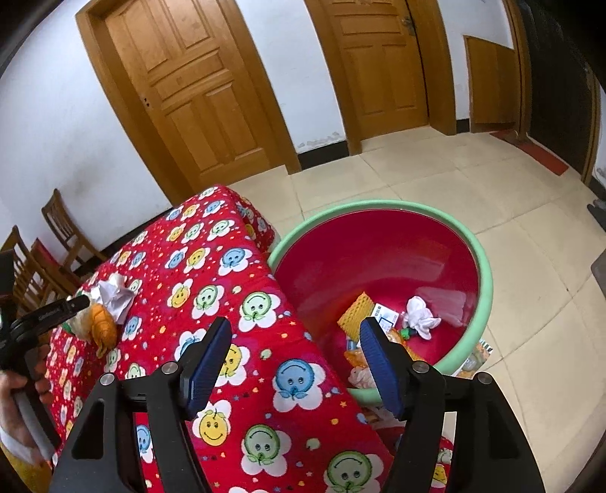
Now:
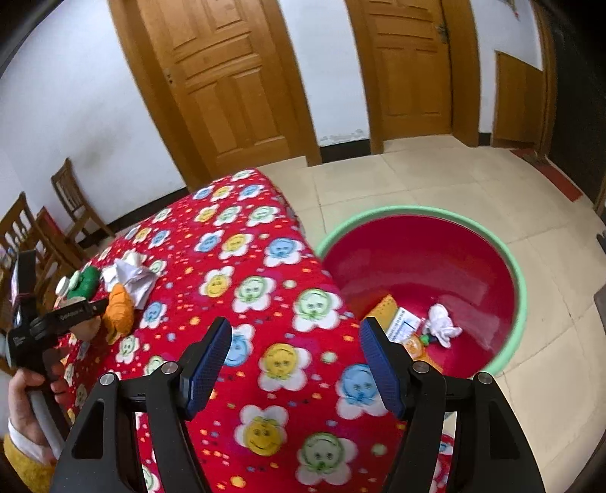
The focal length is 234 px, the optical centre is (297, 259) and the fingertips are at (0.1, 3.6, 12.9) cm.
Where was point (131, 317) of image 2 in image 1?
[114, 332]
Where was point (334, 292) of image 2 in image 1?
[275, 293]
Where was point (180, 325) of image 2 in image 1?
[151, 334]
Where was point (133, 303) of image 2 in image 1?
[114, 319]
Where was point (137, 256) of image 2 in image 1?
[119, 277]
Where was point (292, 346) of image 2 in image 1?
[236, 346]
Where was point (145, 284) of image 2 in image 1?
[124, 301]
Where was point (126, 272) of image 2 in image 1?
[108, 292]
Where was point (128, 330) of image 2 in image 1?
[113, 344]
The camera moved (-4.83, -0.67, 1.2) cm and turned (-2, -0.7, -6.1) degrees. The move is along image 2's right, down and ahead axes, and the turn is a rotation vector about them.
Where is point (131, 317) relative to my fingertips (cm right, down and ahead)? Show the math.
Same point in image 1: (114, 332)
Lens distortion: too large to triangulate
Depth ≈ 20.3 cm
Right of the camera ≈ -18.3 cm
Down from the camera ≈ 6.4 cm
Offset = (right, down, depth) - fingertips = (-18.3, 6.4, 20.3) - (0.1, 3.6, 12.9) = (-18.4, 2.8, 7.4) cm
If I closed now, would that point be between the fingertips? no
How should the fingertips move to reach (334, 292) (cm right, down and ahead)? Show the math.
Same point in image 1: (275, 293)
Lens distortion: small
Without the rotation = (275, 293) rotated by (2, 0.7, 6.1) degrees = (275, 282)
Parallax in x = 275 - 334 = -59 px
Pixels from centre = 275 - 297 = -22 px
Depth = (focal length · move right - pixels from centre · move ahead) / parallax = (234 · (-4.83) - (-22) · 1.2) / (-59) = (-1130.22 - (-26.4)) / (-59) = -1103.82 / (-59) = 18.7 cm
Right of the camera = (x - centre x) · depth / focal length = (334 - 297) · 18.7 / 234 = 3.0 cm
Down from the camera = (y - centre y) · depth / focal length = (292 - 259) · 18.7 / 234 = 2.6 cm
Offset = (right, down, depth) - fingertips = (3.0, 2.6, 18.7) - (0.1, 3.6, 12.9) = (2.9, -1.0, 5.8) cm
If I closed now, would that point be between the fingertips? no
